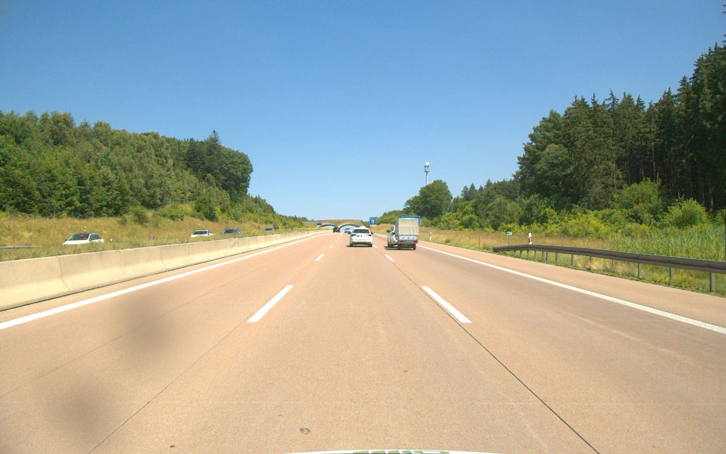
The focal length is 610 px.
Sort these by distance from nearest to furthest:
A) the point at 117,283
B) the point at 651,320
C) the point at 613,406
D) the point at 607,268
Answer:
the point at 613,406, the point at 651,320, the point at 117,283, the point at 607,268

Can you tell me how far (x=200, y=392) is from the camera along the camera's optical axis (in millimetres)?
5564

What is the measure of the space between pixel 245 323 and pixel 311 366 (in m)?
3.12

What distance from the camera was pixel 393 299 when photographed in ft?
41.8

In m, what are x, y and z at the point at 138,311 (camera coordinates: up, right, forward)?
(-1.48, -4.06, 10.75)

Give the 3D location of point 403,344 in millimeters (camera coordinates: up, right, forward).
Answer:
(-1483, 446, 7817)

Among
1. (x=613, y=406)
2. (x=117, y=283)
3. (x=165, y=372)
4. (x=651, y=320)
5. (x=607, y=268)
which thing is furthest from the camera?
(x=607, y=268)

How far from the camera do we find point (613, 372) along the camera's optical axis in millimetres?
6455

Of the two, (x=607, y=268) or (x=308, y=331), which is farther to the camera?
(x=607, y=268)

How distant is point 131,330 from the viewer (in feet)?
28.5

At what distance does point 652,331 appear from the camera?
355 inches

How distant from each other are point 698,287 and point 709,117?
70.1 meters

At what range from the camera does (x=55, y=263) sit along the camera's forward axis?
1311 cm

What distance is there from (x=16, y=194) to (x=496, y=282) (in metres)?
69.5

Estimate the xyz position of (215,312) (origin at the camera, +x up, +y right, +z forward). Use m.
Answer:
(-1.50, -2.70, 10.72)

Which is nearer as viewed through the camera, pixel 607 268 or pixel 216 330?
pixel 216 330

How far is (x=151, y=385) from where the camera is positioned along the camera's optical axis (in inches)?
229

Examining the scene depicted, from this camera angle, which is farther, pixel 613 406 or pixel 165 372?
pixel 165 372

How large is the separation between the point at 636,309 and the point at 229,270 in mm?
13276

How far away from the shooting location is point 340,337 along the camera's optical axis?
8359 millimetres

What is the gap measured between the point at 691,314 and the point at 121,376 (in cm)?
954

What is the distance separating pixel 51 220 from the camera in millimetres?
69193

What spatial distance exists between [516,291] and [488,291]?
2.29 feet
